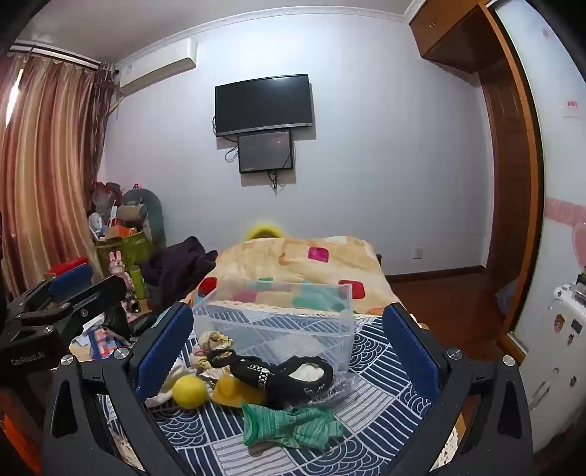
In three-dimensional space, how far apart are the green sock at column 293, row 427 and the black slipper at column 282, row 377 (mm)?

Roughly 61 millimetres.

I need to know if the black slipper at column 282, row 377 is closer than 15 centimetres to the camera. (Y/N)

N

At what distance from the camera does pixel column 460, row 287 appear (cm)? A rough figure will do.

Roughly 150 centimetres from the viewpoint.

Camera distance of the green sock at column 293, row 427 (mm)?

I'd say 180 millimetres.

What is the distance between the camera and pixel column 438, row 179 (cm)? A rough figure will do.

It's about 151 centimetres away.

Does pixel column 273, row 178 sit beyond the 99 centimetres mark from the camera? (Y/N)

Y

